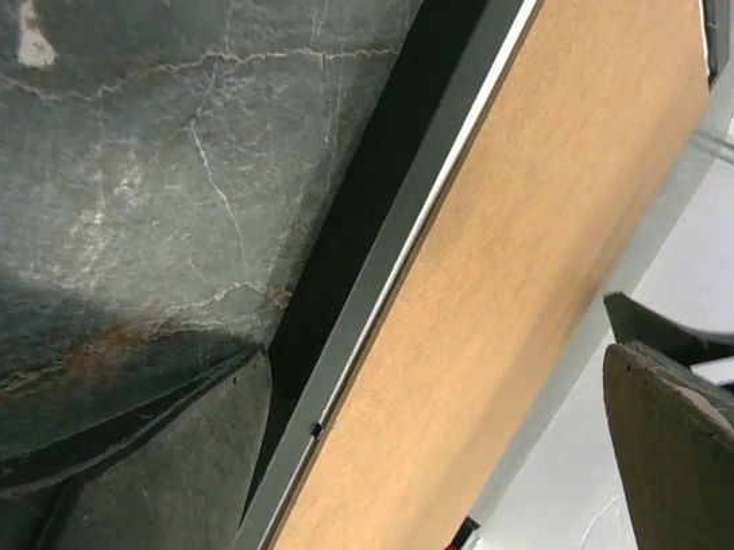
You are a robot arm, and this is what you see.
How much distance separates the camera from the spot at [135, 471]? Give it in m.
The depth is 0.087 metres.

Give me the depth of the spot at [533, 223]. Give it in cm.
Estimated at 24.8 centimetres.

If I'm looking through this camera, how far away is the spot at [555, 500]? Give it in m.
About 0.875 metres.

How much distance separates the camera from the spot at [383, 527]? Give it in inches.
Close to 12.4 inches.

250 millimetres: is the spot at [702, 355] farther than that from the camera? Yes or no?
Yes

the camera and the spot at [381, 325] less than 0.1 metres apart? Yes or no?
No

